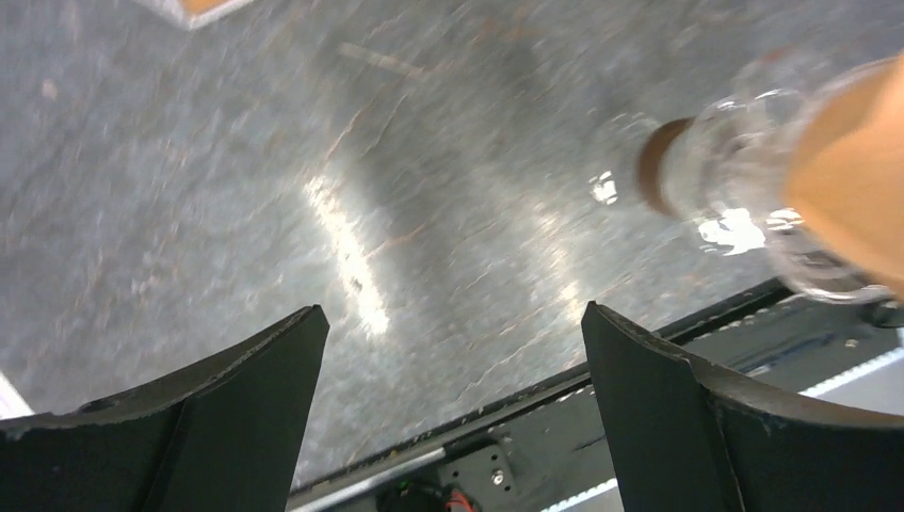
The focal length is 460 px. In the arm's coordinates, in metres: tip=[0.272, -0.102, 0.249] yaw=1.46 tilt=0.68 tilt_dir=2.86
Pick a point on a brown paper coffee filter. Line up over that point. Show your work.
Brown paper coffee filter: pixel (845, 173)
Going straight down, the gripper lands at: (414, 219)
Gap right in the picture ≈ 0.146 m
Gap up in the picture ≈ 0.045 m
Picture right, in the arm's axes = (cos(yaw), sin(yaw)) = (cos(1.46), sin(1.46)) = (0.111, 0.994)
Picture up, in the arm's axes = (-sin(yaw), cos(yaw)) = (-0.994, 0.111)
Move = gap right × picture right + gap up × picture up = 0.146 × (0.111, 0.994) + 0.045 × (-0.994, 0.111) = (-0.029, 0.150) m
Target = tip + move = (0.272, -0.102) + (-0.029, 0.150) = (0.243, 0.048) m
Length of the move = √((-0.029)² + 0.150²) = 0.153 m
Lined up before moving (within 0.02 m)? 0.153 ≥ 0.02, so no
